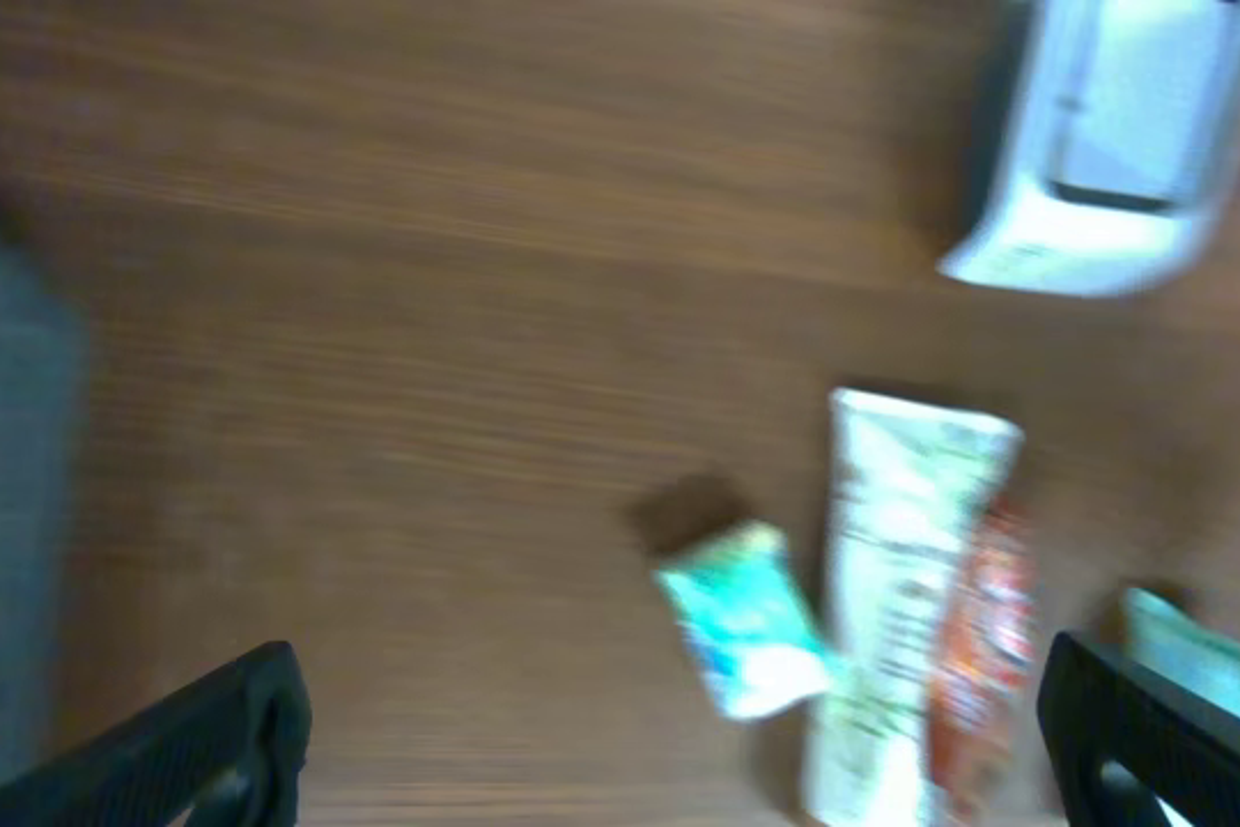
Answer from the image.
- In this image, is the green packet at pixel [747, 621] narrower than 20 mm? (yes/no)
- No
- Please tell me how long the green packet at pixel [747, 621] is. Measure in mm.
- Roughly 76 mm
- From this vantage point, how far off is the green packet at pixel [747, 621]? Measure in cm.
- Roughly 31.3 cm
